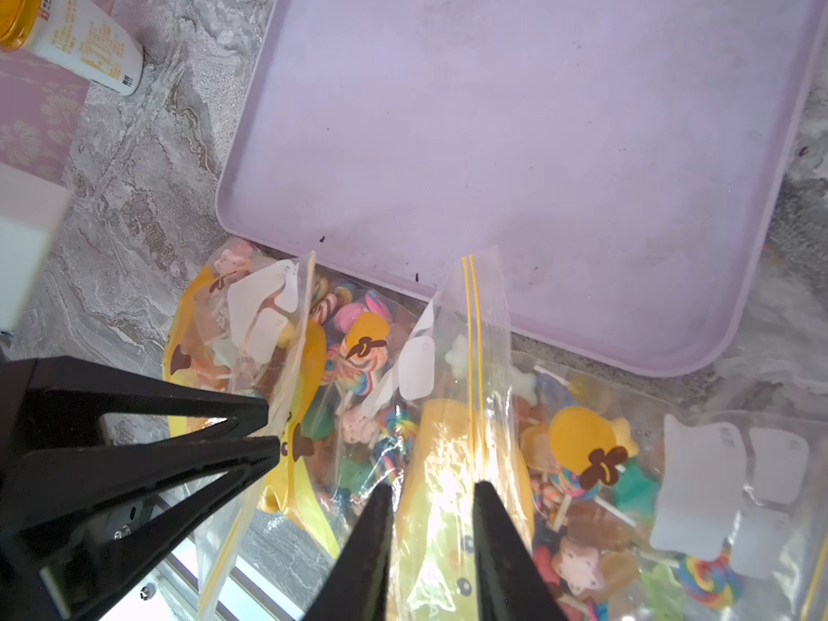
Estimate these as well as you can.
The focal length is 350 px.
Q: gripper to the ziploc bag seen at [726, 514] move?? left right up down fwd back
(in mm)
A: 116 millimetres to the right / 42 millimetres down / 26 millimetres forward
Q: What lateral and vertical jog brings the TCP onto the line toward the tray seen at [578, 132] in mm?
A: 88 millimetres to the right / 80 millimetres up
Q: How far forward of the tool tip is the tray seen at [578, 132], along the tool axis in mm?
A: 167 millimetres
